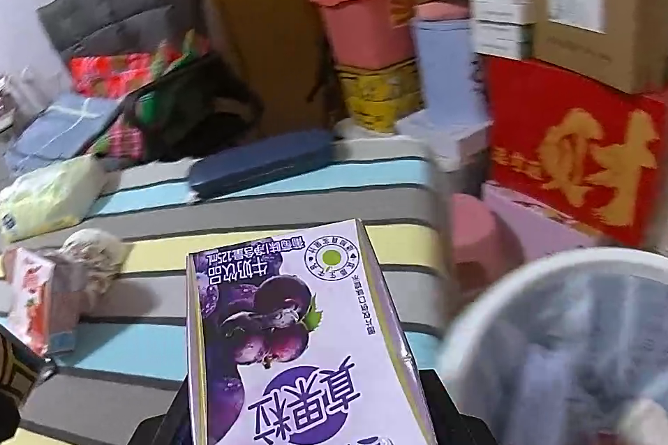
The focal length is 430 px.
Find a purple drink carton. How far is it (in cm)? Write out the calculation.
Position in the image: (303, 369)
Opposite edges: (189, 382), (410, 355)
Span in the image = √((410 − 189)² + (382 − 355)²) = 223 px
Physical span ≈ 5.0 cm
Depth = focal length × physical span ÷ span in the image = 430 × 5.0 ÷ 223 = 9.6 cm
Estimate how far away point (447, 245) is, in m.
0.32
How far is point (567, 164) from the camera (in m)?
0.71
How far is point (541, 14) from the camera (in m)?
0.58
